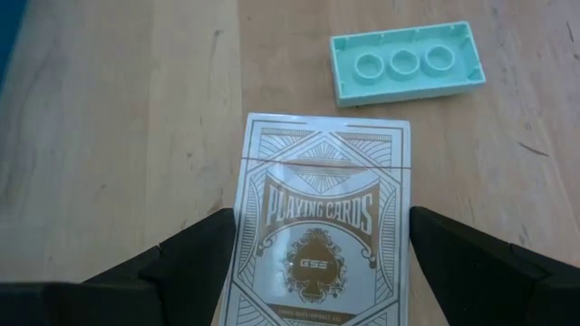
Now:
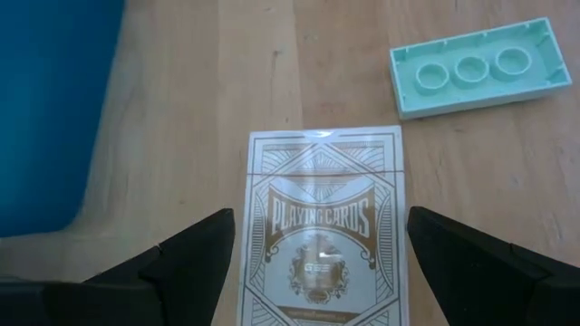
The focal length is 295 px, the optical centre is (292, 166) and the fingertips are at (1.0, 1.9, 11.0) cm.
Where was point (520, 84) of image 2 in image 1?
[445, 79]
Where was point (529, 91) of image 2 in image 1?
[452, 86]
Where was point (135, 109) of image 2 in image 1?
[47, 78]
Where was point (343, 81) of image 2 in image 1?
[285, 66]
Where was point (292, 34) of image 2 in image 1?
[234, 15]
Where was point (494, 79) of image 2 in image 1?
[423, 73]
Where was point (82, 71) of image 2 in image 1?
out of view
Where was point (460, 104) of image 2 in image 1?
[394, 94]
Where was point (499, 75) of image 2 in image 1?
[428, 70]
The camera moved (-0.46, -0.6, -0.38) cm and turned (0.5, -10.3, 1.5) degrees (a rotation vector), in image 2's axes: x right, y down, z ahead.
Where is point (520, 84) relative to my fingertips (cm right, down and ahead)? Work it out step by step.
Match in image 1: (445, 79)
Lens distortion: small
Without the rotation = (445, 79) rotated by (-0.5, 10.3, -1.5) degrees = (517, 66)
Disparity in y = 66 - 84 = -18 px
Pixels from centre = 66 - 166 = -100 px
Depth = (focal length · move down - pixels from centre · move ahead) / disparity = (295 · (-0.6) - (-100) · (-0.38)) / (-18) = (-177 - 38) / (-18) = -215 / (-18) = 11.9 cm
Right of the camera ≈ 9.4 cm
Down from the camera ≈ -3.3 cm
Offset = (right, down, depth) - fingertips = (9.4, -3.3, 11.9) - (1.0, 1.9, 11.0) = (8.4, -5.2, 0.9) cm
Would closing now pinch that exact spot? no
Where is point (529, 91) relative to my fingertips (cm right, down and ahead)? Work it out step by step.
Match in image 1: (452, 86)
Lens distortion: small
Without the rotation = (452, 86) rotated by (-0.5, 10.3, -1.5) degrees = (526, 73)
Disparity in y = 73 - 91 = -18 px
Pixels from centre = 73 - 166 = -93 px
Depth = (focal length · move down - pixels from centre · move ahead) / disparity = (295 · (-0.6) - (-93) · (-0.38)) / (-18) = (-177 - 35.34) / (-18) = -212.34 / (-18) = 11.8 cm
Right of the camera ≈ 9.6 cm
Down from the camera ≈ -3.1 cm
Offset = (right, down, depth) - fingertips = (9.6, -3.1, 11.8) - (1.0, 1.9, 11.0) = (8.6, -5.0, 0.8) cm
Would closing now pinch that exact spot? no
